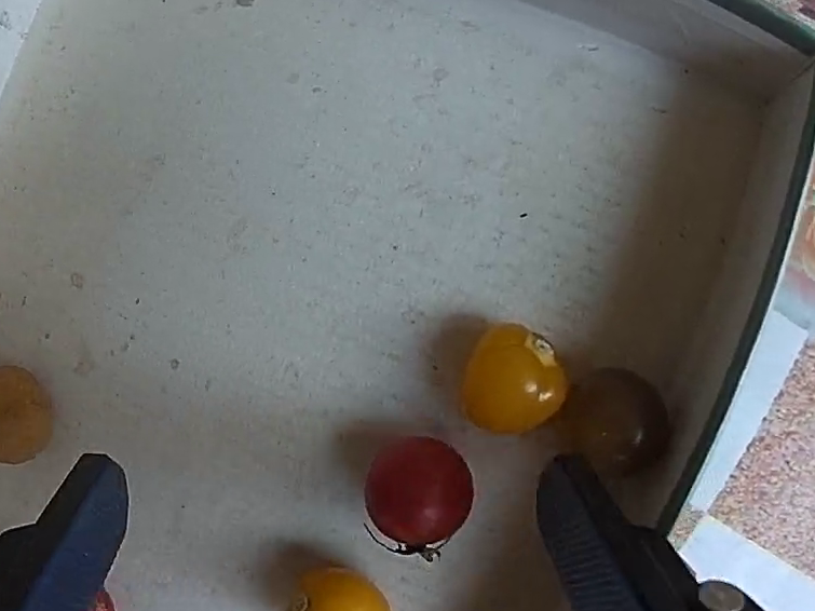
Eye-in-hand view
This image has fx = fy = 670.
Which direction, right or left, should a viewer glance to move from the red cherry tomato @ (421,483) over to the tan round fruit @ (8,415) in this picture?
left
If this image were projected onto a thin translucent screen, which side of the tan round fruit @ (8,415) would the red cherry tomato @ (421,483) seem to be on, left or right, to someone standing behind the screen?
left
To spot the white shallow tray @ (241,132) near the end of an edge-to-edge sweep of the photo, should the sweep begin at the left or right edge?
right
